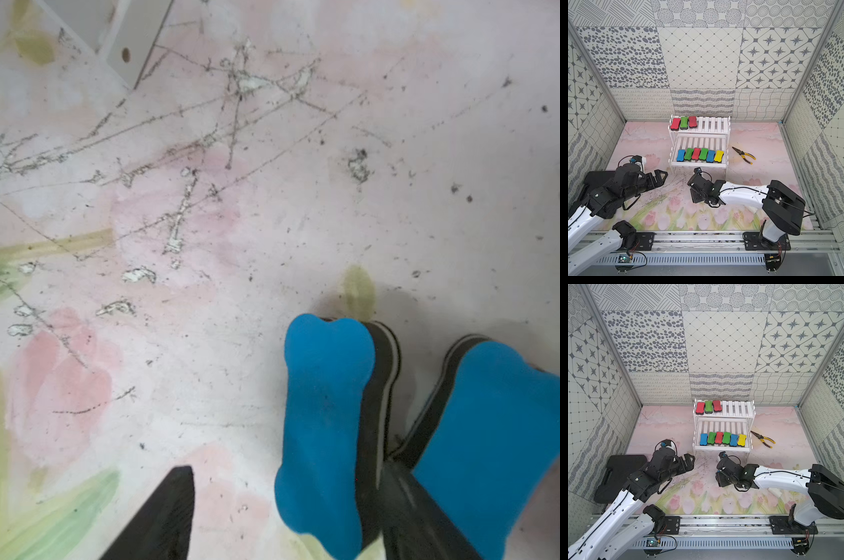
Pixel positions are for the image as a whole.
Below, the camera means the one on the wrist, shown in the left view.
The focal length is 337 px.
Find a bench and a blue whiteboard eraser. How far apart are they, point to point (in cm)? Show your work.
Bench: pixel (484, 178), depth ≈ 13.2 cm
Blue whiteboard eraser: pixel (322, 440), depth ≈ 11.3 cm
Offset in the image plane ≈ 10.9 cm
Depth offset = 13.2 - 11.3 = 1.9 cm
Straight-line distance = √(offset in the image plane² + depth offset²) = √(10.9² + 1.9²) = 11.1 cm
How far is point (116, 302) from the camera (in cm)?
16.3
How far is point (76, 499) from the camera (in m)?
0.162
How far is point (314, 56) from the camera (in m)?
0.148
